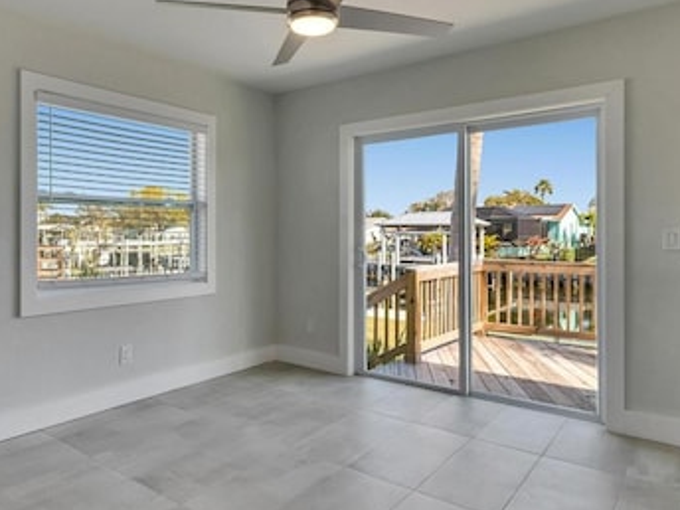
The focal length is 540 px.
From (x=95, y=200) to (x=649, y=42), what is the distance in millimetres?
3518

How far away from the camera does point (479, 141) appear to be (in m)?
3.89

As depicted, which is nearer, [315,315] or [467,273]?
[467,273]

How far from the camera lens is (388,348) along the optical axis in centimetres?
457

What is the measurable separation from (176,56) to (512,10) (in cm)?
227

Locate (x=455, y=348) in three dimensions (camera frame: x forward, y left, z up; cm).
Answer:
(431, -87, -71)

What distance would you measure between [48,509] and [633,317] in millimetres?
3219

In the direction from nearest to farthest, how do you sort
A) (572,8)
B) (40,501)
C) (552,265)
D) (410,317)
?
(40,501)
(572,8)
(552,265)
(410,317)

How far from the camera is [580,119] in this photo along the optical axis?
354 centimetres

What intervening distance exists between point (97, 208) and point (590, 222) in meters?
3.20

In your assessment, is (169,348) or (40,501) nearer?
(40,501)

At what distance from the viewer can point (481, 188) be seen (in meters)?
3.89

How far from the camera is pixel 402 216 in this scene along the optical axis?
14.1 ft

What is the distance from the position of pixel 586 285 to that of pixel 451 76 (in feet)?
5.52

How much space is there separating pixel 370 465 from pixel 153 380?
71.5 inches

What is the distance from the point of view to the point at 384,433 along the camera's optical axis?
3242 mm

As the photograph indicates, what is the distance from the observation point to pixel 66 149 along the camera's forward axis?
10.8ft

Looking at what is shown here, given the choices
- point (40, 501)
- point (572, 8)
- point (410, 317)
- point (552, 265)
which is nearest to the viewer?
point (40, 501)

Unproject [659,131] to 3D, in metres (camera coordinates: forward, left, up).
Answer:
(3.21, -1.80, 0.71)

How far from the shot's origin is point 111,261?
3639 millimetres

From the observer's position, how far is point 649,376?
3.31 m

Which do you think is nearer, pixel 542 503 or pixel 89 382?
pixel 542 503

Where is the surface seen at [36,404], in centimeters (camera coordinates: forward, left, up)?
(314, 183, -89)
